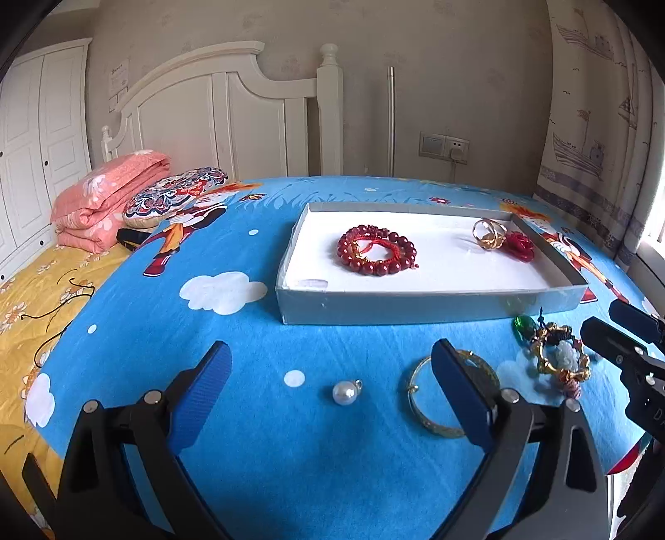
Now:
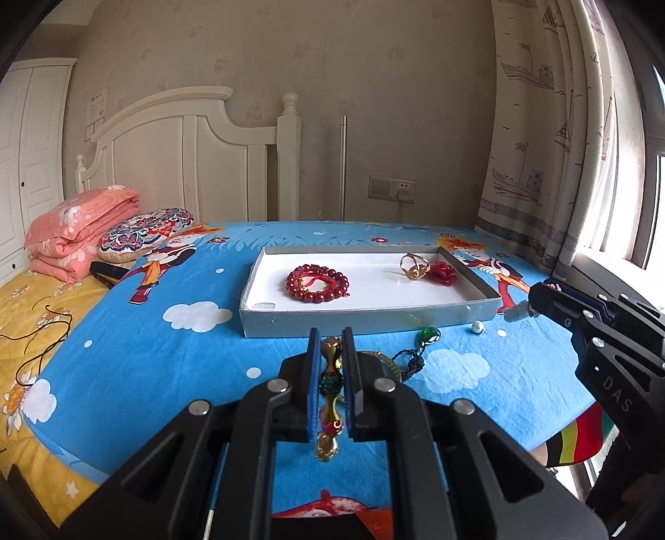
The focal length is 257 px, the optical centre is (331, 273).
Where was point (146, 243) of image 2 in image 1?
[174, 205]
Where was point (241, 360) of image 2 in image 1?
[277, 359]
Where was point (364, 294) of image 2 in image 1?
[437, 267]
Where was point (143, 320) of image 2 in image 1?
[155, 298]
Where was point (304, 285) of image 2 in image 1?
[360, 252]
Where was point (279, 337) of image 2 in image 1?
[330, 324]
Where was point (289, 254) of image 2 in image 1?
[338, 212]
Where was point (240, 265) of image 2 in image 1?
[278, 225]
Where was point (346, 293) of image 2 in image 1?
[414, 264]
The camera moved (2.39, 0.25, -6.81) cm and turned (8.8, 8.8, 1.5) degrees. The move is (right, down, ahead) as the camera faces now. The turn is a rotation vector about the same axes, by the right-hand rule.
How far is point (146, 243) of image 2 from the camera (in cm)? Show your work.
Same point in image 1: (174, 205)
Lens distortion: too large to triangulate
Depth by eye ≈ 59.2 cm
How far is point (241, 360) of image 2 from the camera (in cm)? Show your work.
Same point in image 1: (277, 359)
Lens distortion: too large to triangulate
Depth by eye ≈ 20.9 cm
